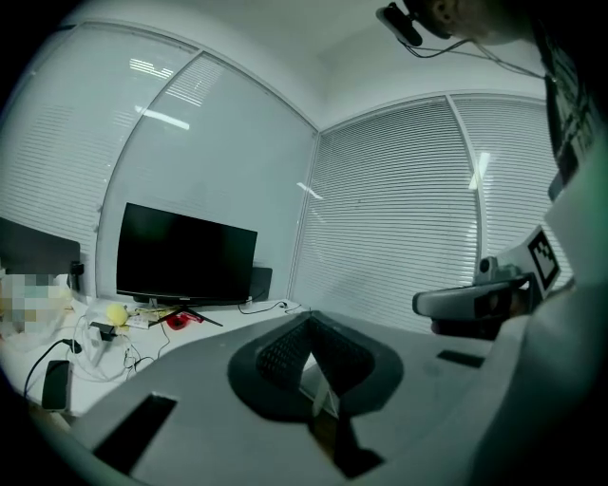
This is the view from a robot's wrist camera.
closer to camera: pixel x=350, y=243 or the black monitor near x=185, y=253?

the black monitor near x=185, y=253

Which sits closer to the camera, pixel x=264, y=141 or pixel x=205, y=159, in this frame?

pixel x=205, y=159

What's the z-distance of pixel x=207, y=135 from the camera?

roughly 23.2 in

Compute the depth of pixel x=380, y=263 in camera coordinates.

roughly 28.3 in

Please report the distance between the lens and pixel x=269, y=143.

roughly 34.1 in

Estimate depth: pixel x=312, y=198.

roughly 43.8 in

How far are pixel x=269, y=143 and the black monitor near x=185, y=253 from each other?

roughly 33.9 in

